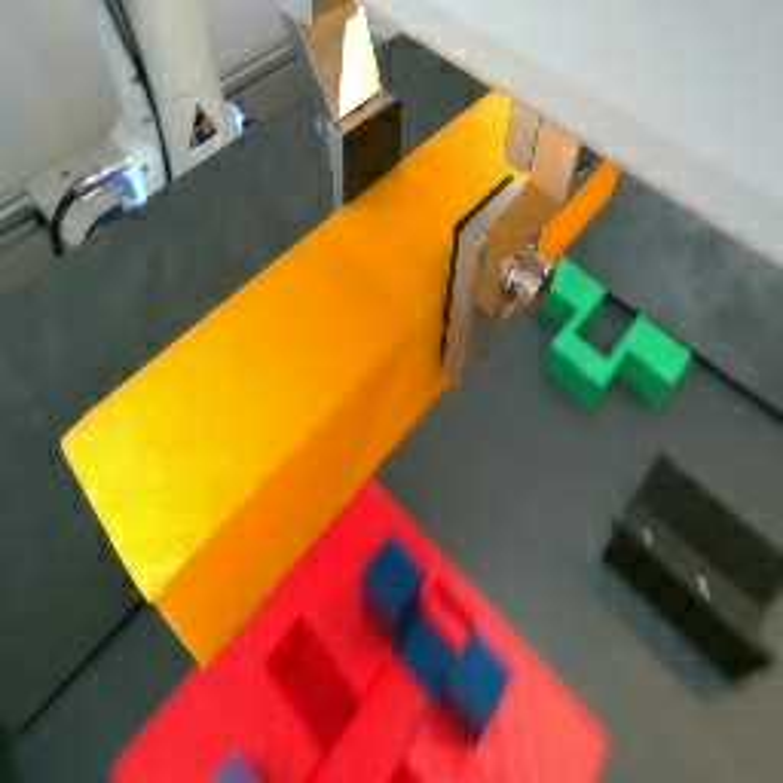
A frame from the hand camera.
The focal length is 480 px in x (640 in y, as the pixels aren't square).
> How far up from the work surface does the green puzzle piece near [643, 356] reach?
2.9 cm
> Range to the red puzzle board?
36.7 cm
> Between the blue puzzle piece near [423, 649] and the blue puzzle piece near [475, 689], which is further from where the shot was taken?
The blue puzzle piece near [423, 649]
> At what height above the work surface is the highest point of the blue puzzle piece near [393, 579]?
10.7 cm
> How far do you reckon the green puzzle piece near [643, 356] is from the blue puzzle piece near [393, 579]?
34.7 cm
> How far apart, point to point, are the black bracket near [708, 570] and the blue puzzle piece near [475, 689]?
27.0 cm
